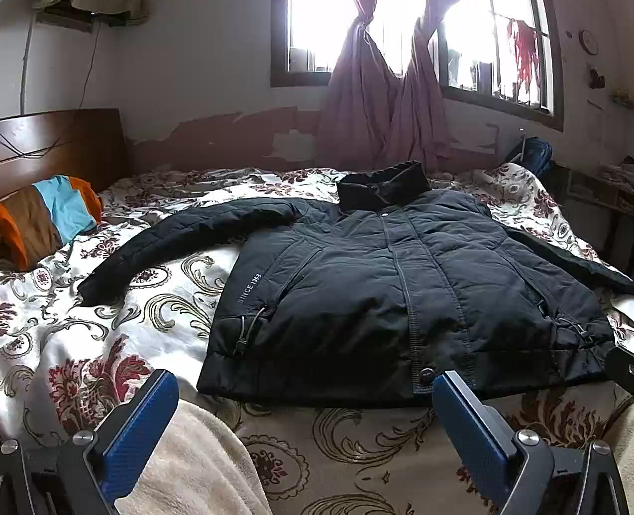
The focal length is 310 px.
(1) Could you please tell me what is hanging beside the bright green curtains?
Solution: The curtains are purplish, not green.
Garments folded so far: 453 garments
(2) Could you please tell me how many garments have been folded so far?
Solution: So far, 453 garments have been folded.
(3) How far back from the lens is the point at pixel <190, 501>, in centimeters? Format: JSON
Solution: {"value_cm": 11.6}
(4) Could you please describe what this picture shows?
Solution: A dark padded jacket is laid out on a bed with a floral-patterned cover, in front of a window with purplish curtains, with gripper jaws visible at the lower edge.
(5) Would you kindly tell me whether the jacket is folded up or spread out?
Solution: The jacket is spread out flat.
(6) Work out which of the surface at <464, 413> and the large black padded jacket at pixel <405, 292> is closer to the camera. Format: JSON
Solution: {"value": "surface at <464, 413>"}
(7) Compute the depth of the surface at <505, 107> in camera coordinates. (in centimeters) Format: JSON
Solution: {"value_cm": 133.3}
